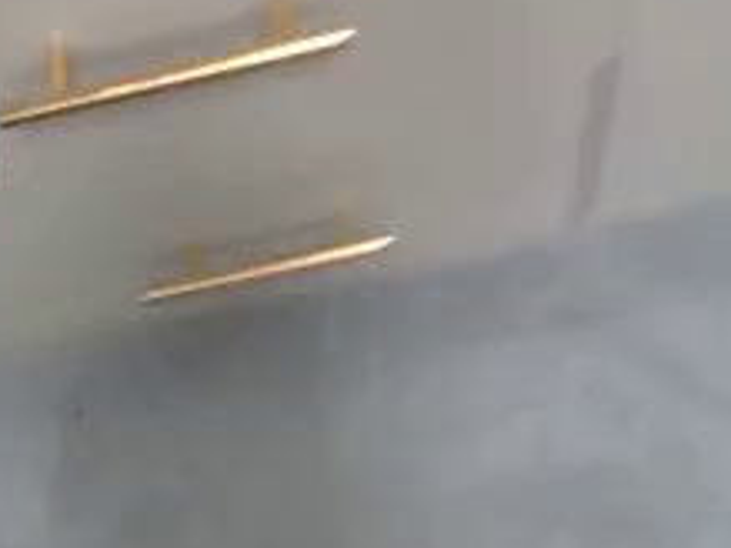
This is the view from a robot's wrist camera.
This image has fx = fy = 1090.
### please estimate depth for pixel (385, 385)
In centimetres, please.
90 centimetres

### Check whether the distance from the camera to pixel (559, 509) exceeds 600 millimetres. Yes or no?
Yes

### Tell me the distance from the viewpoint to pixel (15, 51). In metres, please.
0.42 metres

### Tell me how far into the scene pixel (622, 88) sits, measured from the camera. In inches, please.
21 inches

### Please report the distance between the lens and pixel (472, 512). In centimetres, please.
86 centimetres

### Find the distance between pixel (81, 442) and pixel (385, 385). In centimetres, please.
26 centimetres

